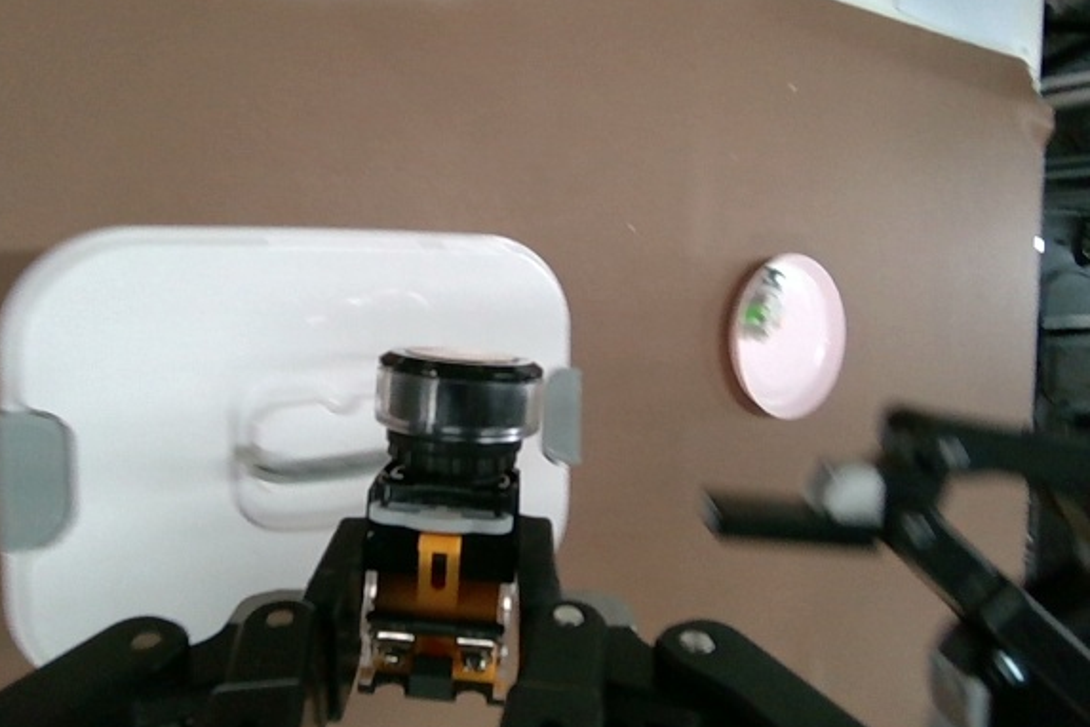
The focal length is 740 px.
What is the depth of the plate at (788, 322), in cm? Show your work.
Real span ≈ 18.4 cm
Edges: (777, 415), (798, 253)
Span in pixels = √((798 − 777)² + (415 − 253)²) = 163 px
Depth = focal length × real span ÷ span in pixels = 740 × 18.4 ÷ 163 = 83.5 cm
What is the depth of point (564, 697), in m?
0.091
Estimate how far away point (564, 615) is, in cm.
11.8
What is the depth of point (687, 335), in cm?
76.5
